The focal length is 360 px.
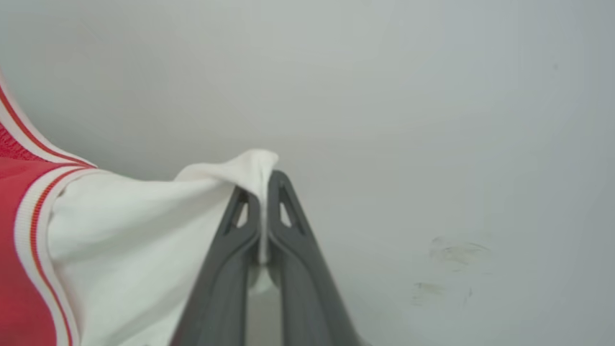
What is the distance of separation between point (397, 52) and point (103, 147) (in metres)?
0.519

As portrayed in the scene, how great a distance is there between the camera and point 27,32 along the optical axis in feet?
1.593

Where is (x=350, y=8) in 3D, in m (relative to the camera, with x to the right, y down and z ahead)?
(0.050, -0.192, 0.411)

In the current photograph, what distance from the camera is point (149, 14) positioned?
445 millimetres

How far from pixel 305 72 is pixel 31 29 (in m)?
0.438

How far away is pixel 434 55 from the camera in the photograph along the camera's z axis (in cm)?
42.9

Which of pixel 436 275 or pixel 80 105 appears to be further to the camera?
pixel 436 275

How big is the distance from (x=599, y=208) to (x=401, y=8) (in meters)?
0.367

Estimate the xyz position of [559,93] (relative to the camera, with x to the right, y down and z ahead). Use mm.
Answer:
(290, -92, 434)

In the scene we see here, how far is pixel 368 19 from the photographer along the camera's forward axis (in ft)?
1.364

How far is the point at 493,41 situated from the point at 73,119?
2.124ft

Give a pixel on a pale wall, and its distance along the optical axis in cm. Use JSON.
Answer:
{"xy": [484, 86], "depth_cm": 44.3}

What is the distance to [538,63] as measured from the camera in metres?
0.419

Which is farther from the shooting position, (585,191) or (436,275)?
(436,275)

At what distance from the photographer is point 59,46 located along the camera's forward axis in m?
0.492

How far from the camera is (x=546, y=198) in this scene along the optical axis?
519 mm

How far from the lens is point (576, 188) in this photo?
502 millimetres

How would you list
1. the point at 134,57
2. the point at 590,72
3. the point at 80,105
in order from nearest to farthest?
the point at 590,72
the point at 134,57
the point at 80,105
